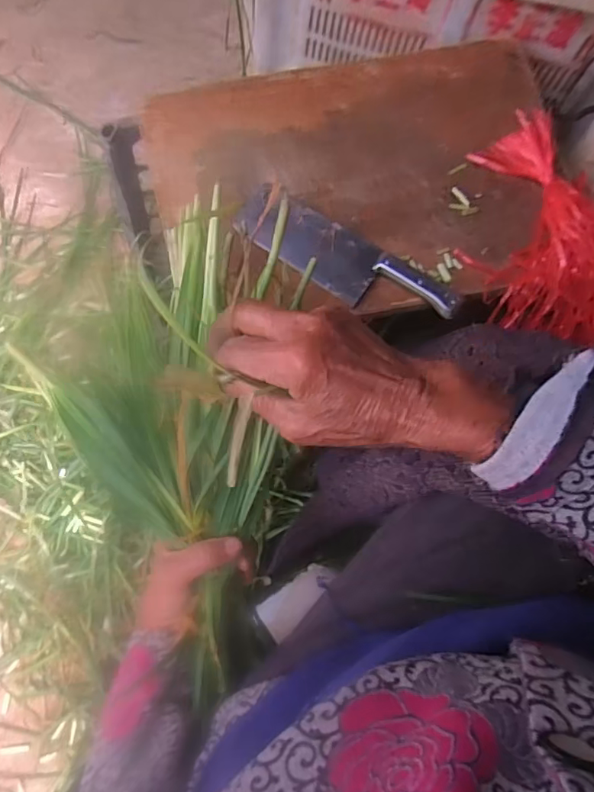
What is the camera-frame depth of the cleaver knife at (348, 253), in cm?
62.3
